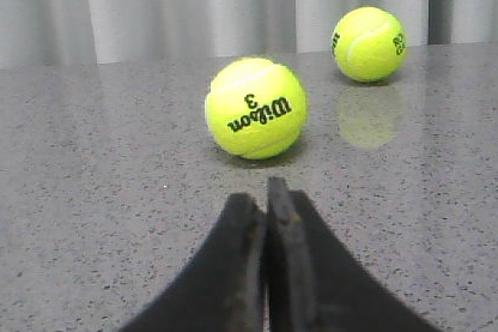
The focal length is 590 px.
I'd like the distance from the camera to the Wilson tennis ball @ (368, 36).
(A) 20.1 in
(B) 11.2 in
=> A
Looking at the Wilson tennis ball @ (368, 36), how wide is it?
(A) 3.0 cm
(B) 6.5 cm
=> B
